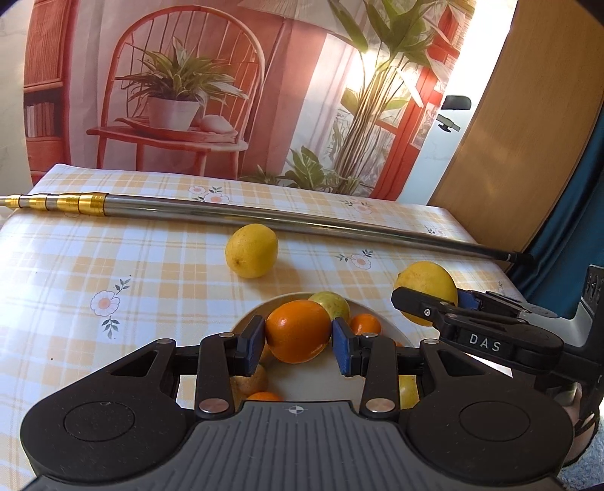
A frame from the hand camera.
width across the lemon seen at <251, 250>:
5.3 cm
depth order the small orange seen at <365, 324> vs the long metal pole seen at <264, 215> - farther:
The long metal pole
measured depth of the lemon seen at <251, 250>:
27.8 cm
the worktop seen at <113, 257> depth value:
26.7 cm
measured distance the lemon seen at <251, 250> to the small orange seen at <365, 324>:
13.1 cm
